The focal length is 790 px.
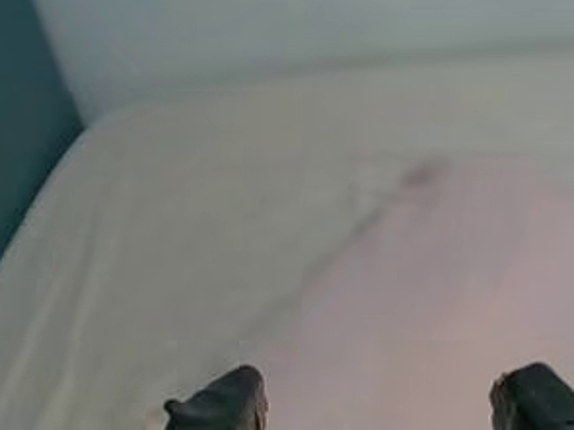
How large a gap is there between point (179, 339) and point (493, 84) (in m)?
0.457

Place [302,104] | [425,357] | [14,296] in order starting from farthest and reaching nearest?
[302,104] > [14,296] > [425,357]

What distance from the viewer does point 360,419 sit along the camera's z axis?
1.084ft

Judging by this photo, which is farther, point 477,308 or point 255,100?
point 255,100

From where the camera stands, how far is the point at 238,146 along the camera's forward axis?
0.872 m

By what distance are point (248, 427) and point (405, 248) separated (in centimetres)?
33.9

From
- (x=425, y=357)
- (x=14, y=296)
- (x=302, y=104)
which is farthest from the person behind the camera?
(x=302, y=104)

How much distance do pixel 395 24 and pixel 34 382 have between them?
1.874 ft

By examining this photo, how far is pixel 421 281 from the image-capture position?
394 mm

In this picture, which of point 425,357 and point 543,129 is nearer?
point 425,357

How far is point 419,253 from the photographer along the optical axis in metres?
0.413

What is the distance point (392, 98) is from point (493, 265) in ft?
1.713

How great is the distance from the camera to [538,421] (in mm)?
86

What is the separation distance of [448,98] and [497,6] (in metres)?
0.134

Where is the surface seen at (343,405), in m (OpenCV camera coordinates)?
(0.025, 0.083, 0.339)

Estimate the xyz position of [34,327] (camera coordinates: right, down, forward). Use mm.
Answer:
(-226, 101, 706)

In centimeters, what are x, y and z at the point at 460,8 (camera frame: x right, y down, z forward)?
(19.7, -23.2, 92.4)

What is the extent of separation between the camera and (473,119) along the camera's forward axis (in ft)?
2.731

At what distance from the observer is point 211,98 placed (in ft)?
3.175

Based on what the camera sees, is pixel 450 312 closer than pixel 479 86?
Yes

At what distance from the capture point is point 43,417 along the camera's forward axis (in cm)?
61.3

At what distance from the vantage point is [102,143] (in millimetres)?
935

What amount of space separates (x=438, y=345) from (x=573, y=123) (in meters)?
0.522
